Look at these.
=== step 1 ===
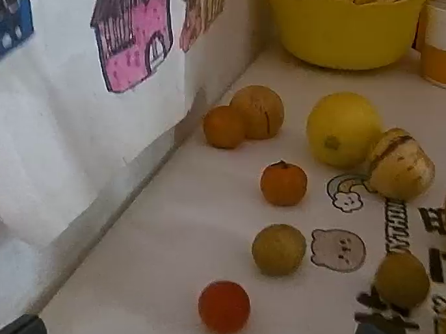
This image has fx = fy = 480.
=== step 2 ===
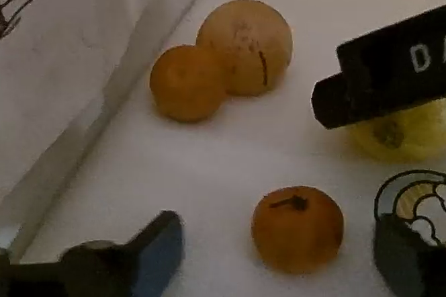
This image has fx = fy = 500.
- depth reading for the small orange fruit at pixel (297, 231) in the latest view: 151 mm.
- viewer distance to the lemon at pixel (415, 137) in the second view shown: 176 mm.
